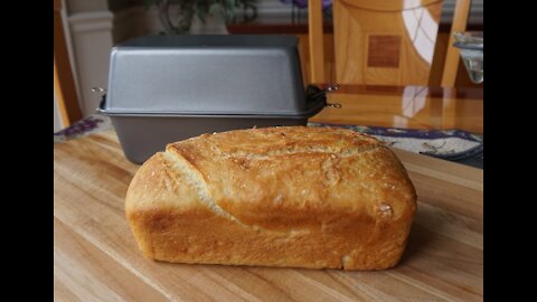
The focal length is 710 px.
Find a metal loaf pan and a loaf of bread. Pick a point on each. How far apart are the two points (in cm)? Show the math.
Metal loaf pan: pixel (201, 87), depth ≈ 72.3 cm
Loaf of bread: pixel (273, 200), depth ≈ 59.4 cm
Difference across the image ≈ 12.8 cm
Depth difference = 72.3 - 59.4 = 12.9 cm
Straight-line distance = √(difference across the image² + depth difference²) = √(12.8² + 12.9²) = 18.2 cm
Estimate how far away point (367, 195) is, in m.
0.594
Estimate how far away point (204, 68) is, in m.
0.720
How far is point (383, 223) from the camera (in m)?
0.597
